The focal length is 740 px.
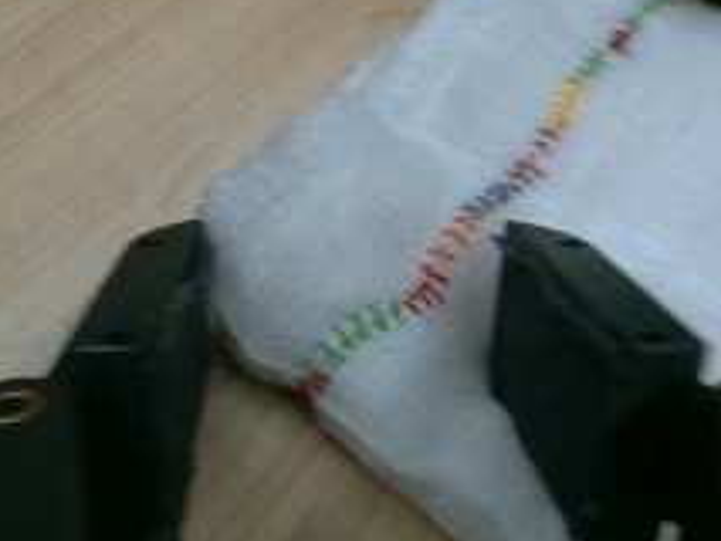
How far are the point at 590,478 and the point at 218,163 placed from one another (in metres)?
0.077

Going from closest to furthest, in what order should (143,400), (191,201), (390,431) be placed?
(143,400) → (390,431) → (191,201)

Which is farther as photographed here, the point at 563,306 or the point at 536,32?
the point at 536,32

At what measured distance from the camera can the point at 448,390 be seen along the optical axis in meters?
0.092

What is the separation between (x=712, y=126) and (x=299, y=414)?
0.251 feet

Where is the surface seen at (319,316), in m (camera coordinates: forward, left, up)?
(0.092, 0.005, -0.006)

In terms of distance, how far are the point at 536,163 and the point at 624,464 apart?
5.0 cm

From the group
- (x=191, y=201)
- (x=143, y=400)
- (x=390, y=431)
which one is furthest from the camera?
(x=191, y=201)

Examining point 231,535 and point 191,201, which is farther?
point 191,201

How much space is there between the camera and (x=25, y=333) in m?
0.104

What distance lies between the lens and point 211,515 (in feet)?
0.316

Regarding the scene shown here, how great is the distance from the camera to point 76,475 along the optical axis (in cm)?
6.0

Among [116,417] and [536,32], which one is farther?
[536,32]

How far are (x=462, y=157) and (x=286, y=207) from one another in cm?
2.8

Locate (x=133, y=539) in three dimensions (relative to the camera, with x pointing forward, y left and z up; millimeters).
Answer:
(72, 23, -27)

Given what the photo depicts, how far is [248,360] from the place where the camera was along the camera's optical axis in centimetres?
9.6

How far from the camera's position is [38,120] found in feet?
0.393

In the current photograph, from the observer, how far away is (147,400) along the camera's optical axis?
70 mm

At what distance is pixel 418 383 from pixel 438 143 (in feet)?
0.120

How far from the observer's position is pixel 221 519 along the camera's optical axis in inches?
3.79

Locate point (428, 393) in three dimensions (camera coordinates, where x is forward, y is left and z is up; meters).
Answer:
(0.092, -0.008, -0.015)

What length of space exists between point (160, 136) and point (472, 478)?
7.5 centimetres

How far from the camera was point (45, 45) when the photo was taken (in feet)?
0.415
